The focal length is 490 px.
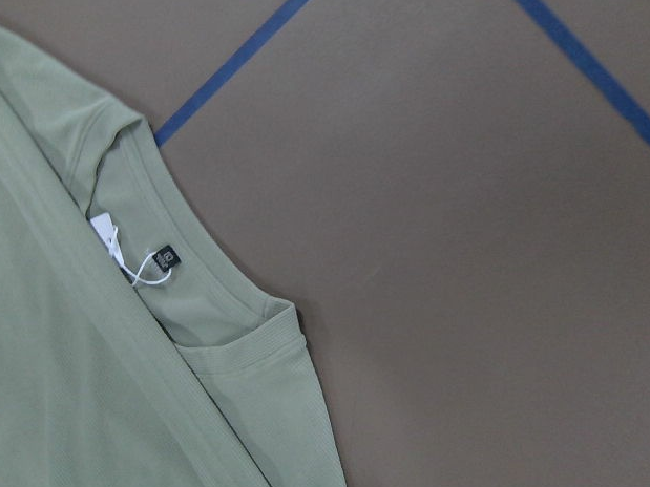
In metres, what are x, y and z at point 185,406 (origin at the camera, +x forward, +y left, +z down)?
(0.324, 0.093, 0.109)

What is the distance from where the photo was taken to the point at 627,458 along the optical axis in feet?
0.847

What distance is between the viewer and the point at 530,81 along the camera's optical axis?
0.264 m

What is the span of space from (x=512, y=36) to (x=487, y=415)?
21.2 cm

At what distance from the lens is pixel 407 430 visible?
0.289 metres

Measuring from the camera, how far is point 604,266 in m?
0.259

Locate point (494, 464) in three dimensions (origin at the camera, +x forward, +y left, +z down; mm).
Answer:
(276, -96, 126)

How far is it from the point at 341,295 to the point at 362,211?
5.3cm

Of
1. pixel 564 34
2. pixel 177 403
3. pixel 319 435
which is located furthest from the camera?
pixel 177 403

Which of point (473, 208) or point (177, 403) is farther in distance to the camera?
point (177, 403)

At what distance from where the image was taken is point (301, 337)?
0.298m

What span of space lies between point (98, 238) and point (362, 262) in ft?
0.619

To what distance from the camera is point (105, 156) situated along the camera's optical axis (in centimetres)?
33.6

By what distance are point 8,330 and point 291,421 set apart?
230 millimetres

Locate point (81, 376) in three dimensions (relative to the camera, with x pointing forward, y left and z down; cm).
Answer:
(34.9, 17.5, 9.5)

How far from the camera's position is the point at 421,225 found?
282 millimetres

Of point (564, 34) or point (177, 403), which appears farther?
point (177, 403)

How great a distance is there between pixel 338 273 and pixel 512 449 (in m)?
0.140

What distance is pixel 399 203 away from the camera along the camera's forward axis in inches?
11.23

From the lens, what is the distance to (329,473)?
29.8 centimetres

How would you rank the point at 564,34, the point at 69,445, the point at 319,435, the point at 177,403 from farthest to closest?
the point at 69,445 > the point at 177,403 > the point at 319,435 > the point at 564,34

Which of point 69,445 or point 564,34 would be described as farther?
point 69,445

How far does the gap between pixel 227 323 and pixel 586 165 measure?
0.231 meters
